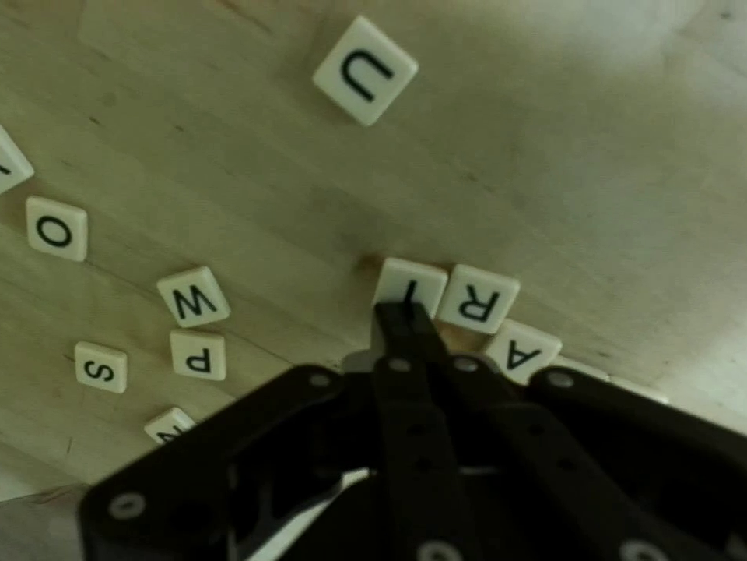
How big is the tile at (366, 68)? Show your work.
Actual size ≈ 1.9 cm
Endpoints: (338, 103), (391, 40)
Size in the image = √((391 − 338)² + (103 − 40)²) = 82 px
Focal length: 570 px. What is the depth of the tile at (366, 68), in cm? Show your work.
Distance = focal length × actual size ÷ size in the image = 570 × 1.9 ÷ 82 = 13.2 cm
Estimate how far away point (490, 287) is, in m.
0.163
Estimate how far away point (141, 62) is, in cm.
14.9
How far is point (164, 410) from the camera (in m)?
0.223
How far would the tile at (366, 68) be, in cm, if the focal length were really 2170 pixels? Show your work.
Distance = focal length × actual size ÷ size in the image = 2170 × 1.9 ÷ 82 = 50.3 cm
